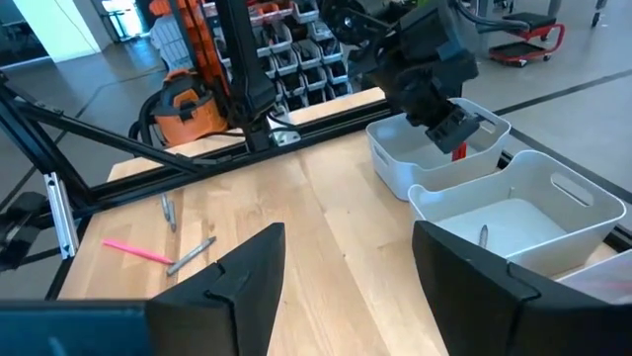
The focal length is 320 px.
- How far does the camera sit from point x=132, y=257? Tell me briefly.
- Approximately 0.51 meters.
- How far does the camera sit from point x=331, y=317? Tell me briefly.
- Approximately 0.38 meters.
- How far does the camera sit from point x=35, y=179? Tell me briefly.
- Approximately 2.70 meters.
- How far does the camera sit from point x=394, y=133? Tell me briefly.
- Approximately 0.57 meters.
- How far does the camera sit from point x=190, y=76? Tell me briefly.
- Approximately 2.20 meters.
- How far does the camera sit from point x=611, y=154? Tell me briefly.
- Approximately 1.69 meters.
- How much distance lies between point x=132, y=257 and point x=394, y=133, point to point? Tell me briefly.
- 0.49 meters
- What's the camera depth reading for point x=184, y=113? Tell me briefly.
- 2.14 meters, roughly.
